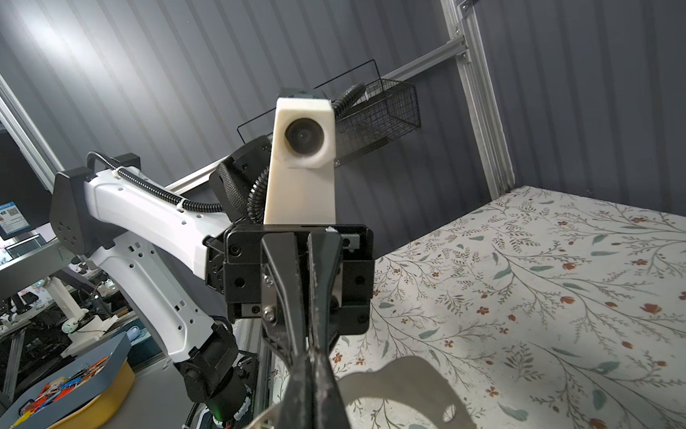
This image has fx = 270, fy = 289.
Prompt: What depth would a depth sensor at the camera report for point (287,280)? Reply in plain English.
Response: Close to 13.0 cm.

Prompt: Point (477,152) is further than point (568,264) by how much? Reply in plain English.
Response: 33.0 cm, approximately.

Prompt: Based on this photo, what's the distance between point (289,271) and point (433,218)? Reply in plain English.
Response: I get 73.7 cm.

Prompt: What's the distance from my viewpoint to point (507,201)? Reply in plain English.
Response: Depth: 71.5 cm.

